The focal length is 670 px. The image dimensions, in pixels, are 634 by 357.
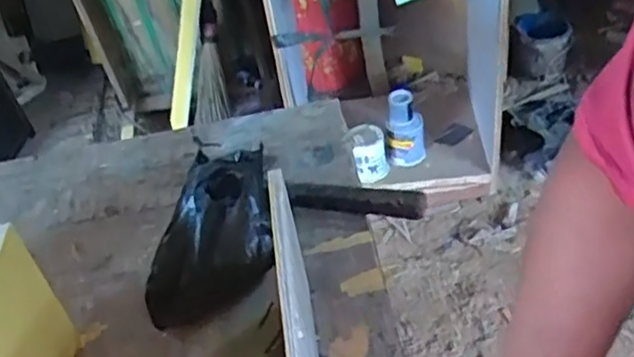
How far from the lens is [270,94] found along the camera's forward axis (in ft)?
9.444

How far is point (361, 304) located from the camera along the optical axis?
81.7cm

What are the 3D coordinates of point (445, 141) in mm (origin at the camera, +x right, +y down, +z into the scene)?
(418, -121, 2184)

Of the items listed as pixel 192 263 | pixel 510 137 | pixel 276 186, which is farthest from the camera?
pixel 510 137

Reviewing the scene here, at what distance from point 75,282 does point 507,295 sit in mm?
1256

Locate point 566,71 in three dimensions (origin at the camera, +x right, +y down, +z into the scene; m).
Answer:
(0.964, -0.412, 2.600)

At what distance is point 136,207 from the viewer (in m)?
1.057

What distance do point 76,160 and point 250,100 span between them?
1.614 metres

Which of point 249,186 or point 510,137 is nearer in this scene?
point 249,186

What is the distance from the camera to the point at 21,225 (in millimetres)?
1030

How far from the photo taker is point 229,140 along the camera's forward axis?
1.130 m

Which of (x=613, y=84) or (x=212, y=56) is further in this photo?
(x=212, y=56)

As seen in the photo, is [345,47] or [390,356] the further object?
[345,47]

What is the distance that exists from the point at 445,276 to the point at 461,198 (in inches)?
11.55

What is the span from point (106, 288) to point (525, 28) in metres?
2.068

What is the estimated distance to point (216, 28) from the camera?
2.363 meters

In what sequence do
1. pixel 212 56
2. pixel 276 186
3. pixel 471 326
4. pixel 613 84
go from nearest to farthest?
pixel 613 84 < pixel 276 186 < pixel 471 326 < pixel 212 56

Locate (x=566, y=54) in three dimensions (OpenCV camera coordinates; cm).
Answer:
(94.7, -46.8, 255.3)

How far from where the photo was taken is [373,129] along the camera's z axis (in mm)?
2088

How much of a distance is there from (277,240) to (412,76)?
223.8 cm

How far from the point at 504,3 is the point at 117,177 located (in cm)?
112.7

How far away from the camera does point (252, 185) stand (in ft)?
2.550

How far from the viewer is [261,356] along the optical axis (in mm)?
796
